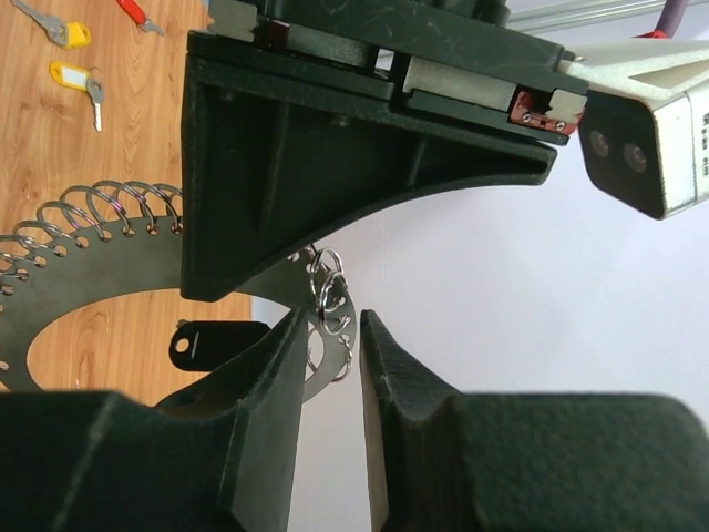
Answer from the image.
From this vantage point, how far off is the point at (366, 144)?
=> around 0.120 m
Determine whether the point at (522, 128) is positioned farther from the camera than the point at (305, 474). True or false?
=> false
Let me check the distance from the point at (527, 228) to the point at (366, 144).
=> around 0.668 m
